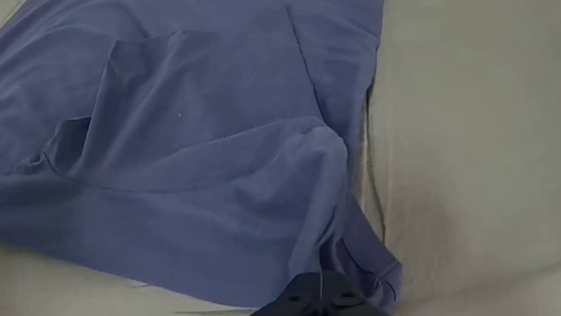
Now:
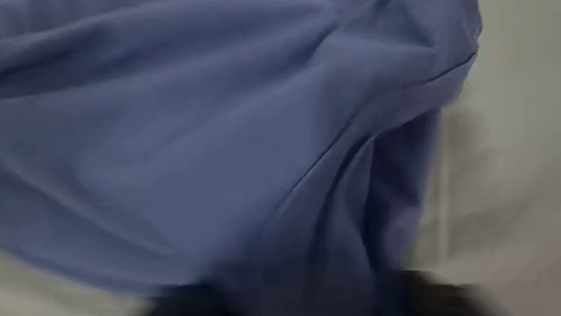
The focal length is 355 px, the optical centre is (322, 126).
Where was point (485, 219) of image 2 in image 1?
[408, 46]
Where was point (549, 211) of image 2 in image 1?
[440, 43]
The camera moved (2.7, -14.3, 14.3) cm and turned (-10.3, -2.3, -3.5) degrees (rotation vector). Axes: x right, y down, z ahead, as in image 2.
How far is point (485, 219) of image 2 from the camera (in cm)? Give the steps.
Same point in image 1: (408, 46)
Lens distortion: too large to triangulate
Estimated depth ≈ 11.8 cm
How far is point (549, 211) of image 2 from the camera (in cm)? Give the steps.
Same point in image 1: (440, 43)
Lens distortion: too large to triangulate
Estimated depth ≈ 11.6 cm
